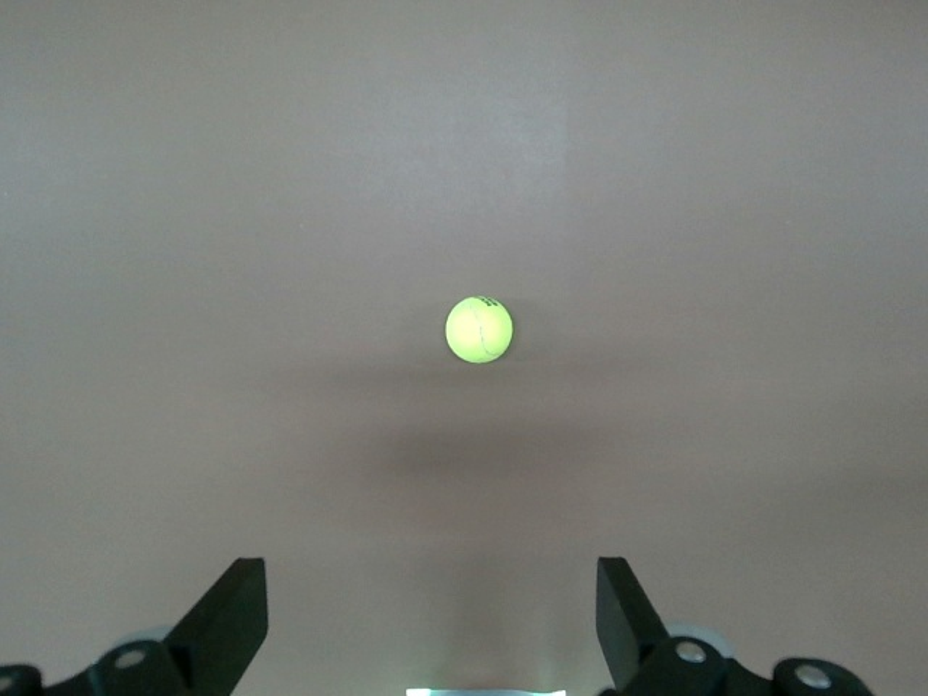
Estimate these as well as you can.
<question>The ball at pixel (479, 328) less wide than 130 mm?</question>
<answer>yes</answer>
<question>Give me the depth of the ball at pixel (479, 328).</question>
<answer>532 mm</answer>
